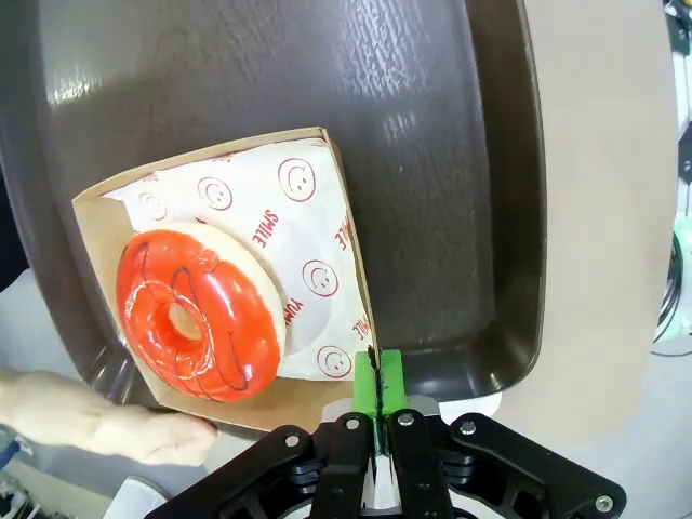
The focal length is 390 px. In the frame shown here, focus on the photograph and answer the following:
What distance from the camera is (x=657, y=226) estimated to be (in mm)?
361

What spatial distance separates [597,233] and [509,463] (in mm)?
388

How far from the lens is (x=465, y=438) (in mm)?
99

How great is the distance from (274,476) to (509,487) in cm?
6.3

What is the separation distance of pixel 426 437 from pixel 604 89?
40.0 cm

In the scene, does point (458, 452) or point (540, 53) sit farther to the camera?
point (540, 53)

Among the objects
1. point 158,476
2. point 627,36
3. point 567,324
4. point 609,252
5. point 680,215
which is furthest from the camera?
point 158,476

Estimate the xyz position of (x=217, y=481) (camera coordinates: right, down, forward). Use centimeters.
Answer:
(-3.2, 5.5, 8.4)

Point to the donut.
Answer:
[200,314]

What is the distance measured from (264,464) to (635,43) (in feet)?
1.570

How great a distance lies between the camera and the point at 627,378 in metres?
0.452

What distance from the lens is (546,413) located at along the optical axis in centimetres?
48.9

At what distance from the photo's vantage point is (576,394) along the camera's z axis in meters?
0.470

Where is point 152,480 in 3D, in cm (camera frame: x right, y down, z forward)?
(-139.4, 157.3, 230.5)

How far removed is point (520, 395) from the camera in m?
0.478

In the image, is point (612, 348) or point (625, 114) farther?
point (612, 348)

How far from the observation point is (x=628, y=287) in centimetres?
39.7

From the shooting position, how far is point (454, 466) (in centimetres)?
9.8
